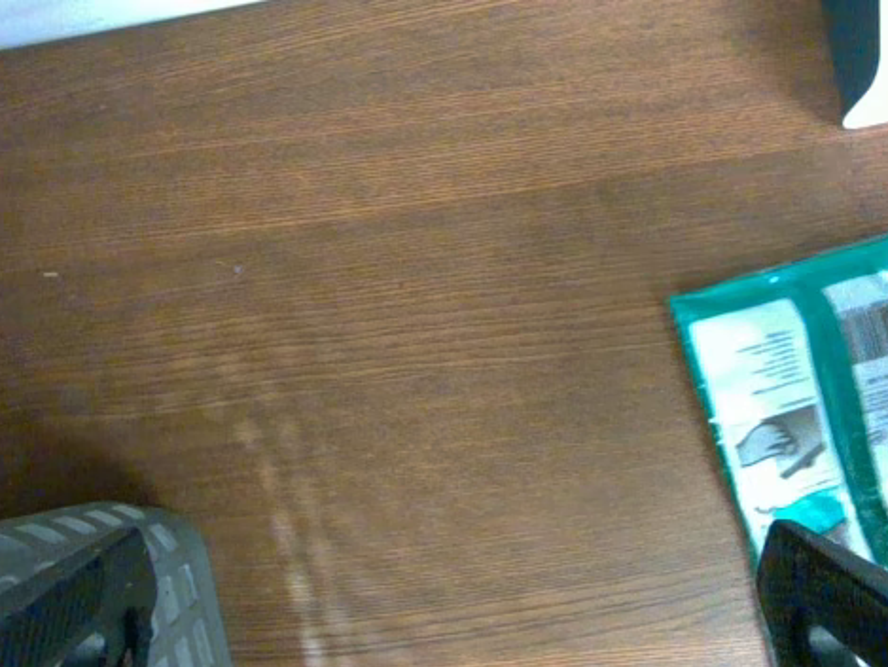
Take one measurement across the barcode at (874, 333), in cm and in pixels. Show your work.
True size ≈ 2.9 cm
Edges: (867, 308), (881, 357)
Apparent size = √((881 − 867)² + (357 − 308)²) = 51 px
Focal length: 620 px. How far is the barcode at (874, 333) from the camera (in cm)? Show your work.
Distance = focal length × true size / apparent size = 620 × 2.9 / 51 = 35.3 cm
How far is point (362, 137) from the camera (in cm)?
38.7
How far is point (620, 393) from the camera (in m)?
0.370
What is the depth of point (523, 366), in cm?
37.5
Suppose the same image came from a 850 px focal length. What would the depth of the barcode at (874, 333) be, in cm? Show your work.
Distance = focal length × true size / apparent size = 850 × 2.9 / 51 = 48.3 cm
